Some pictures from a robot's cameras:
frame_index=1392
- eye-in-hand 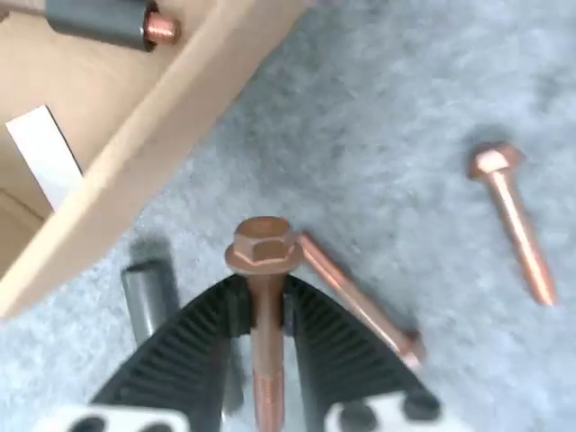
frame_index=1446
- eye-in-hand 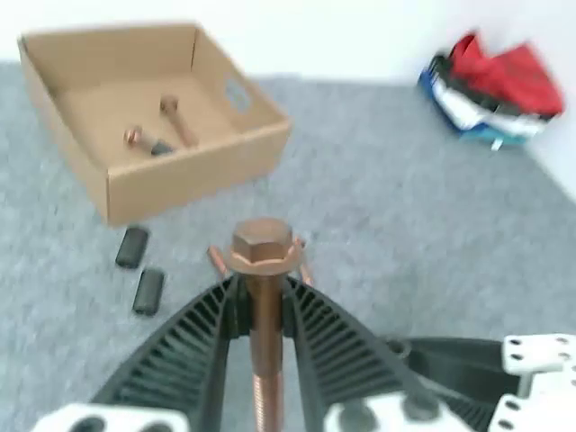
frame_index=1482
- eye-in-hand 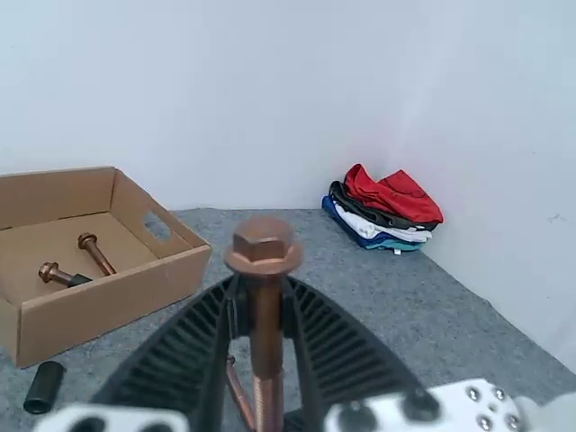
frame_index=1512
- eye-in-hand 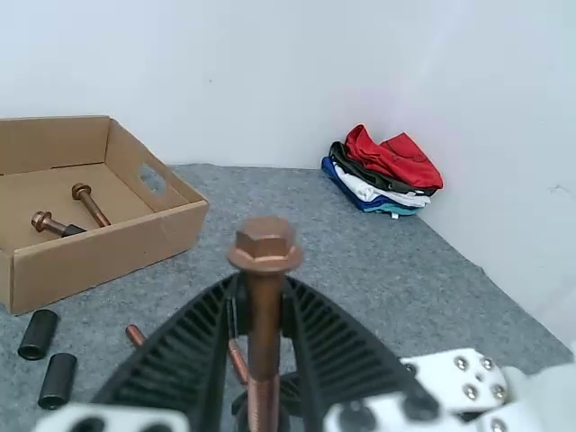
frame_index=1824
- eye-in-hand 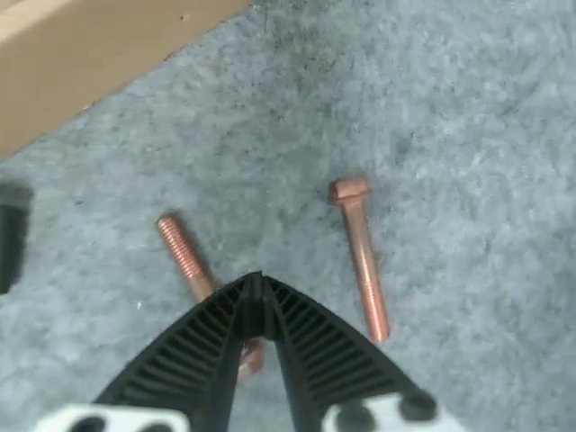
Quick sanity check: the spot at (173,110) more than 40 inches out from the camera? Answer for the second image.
Nope.
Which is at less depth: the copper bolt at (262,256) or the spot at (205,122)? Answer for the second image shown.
The copper bolt at (262,256).
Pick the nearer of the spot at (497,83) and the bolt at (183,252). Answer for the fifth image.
The bolt at (183,252).
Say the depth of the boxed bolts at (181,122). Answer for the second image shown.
17.5 inches.
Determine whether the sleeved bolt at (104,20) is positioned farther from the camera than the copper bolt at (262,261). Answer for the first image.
Yep.
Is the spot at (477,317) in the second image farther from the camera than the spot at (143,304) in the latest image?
Yep.
